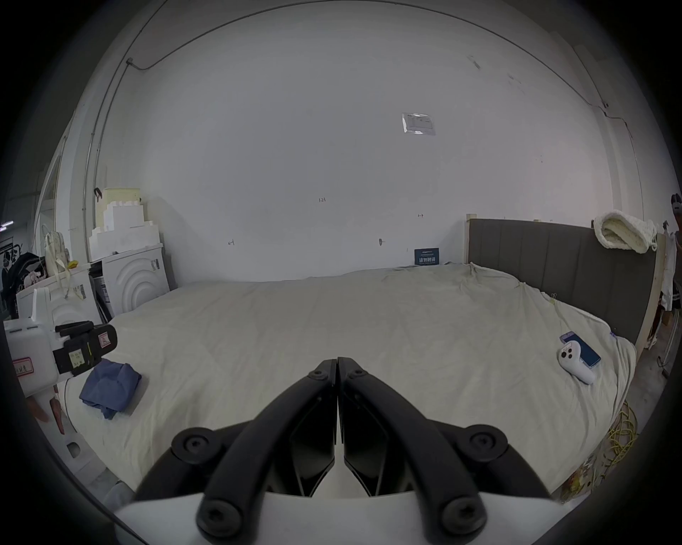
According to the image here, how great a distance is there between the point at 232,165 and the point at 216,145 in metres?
0.235

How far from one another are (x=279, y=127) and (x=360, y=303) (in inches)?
46.90

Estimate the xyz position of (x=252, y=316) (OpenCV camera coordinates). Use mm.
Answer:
(-329, 161, 691)

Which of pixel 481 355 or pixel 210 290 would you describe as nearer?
pixel 481 355

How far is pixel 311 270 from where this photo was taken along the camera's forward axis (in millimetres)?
1262

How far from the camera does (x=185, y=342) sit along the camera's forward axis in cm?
49.6

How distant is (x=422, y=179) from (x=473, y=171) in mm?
418

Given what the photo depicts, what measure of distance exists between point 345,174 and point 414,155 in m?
0.469

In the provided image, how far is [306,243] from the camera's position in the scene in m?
1.224

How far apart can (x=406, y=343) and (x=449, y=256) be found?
0.995m

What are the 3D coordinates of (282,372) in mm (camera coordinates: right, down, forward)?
(-131, 223, 404)

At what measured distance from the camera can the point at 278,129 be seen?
1.045 m

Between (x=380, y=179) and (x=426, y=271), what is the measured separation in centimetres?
61.4

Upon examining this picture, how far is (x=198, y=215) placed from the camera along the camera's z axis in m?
1.171

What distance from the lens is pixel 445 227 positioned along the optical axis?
3.922ft

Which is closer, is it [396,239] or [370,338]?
[370,338]

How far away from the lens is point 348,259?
1.247 metres

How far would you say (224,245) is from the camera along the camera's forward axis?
122.5 centimetres

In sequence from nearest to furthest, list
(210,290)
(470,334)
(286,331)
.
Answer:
1. (470,334)
2. (286,331)
3. (210,290)

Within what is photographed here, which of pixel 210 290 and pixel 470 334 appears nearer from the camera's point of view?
pixel 470 334

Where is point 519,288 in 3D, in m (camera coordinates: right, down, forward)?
(0.724, 0.063, 0.612)

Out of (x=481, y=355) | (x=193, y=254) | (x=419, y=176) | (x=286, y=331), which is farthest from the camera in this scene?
(x=193, y=254)

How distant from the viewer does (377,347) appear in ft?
1.561
